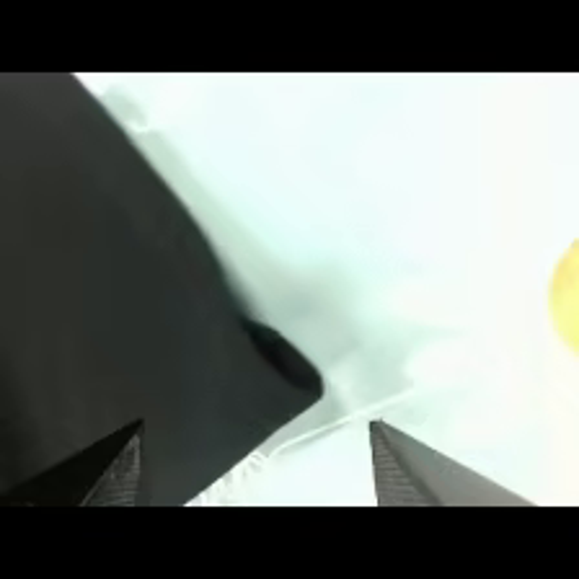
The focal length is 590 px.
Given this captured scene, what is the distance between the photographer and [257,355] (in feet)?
0.72

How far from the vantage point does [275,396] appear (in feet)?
0.72

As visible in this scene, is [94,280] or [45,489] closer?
[45,489]

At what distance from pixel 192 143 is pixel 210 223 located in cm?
2.9

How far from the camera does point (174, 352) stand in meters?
0.24

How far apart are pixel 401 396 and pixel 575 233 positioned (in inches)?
2.88

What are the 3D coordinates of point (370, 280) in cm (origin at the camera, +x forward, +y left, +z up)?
(19.2, -3.9, 1.3)

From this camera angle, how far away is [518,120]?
0.16 metres

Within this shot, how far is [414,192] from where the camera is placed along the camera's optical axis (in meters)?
0.18

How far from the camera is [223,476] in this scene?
258 millimetres

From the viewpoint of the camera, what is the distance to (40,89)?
9.13 inches

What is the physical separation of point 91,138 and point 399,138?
4.62 inches

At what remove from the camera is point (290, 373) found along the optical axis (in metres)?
0.22

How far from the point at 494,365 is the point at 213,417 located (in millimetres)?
110

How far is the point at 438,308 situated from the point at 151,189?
0.11 m

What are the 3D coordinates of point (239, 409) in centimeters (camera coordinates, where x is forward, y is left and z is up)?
(23.0, 0.5, -3.4)

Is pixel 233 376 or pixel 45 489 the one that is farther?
pixel 233 376

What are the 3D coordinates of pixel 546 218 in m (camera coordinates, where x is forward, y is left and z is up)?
(0.160, -0.080, 0.028)

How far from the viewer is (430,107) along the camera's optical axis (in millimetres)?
166

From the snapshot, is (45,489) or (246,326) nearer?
(45,489)
